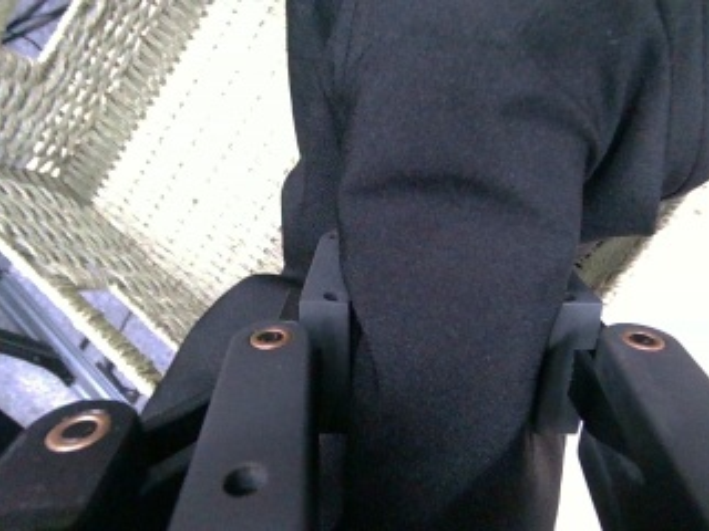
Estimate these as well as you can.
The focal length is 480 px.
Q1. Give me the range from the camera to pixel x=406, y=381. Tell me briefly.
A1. It's 7.9 cm away.

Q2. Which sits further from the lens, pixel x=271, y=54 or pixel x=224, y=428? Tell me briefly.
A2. Pixel x=271, y=54 is further away.

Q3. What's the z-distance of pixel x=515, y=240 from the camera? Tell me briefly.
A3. Somewhere near 8.0 cm.

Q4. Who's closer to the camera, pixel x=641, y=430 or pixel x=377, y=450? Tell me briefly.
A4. Looks like pixel x=641, y=430.

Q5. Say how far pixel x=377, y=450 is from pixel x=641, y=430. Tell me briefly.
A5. Best guess: 4.0 cm.

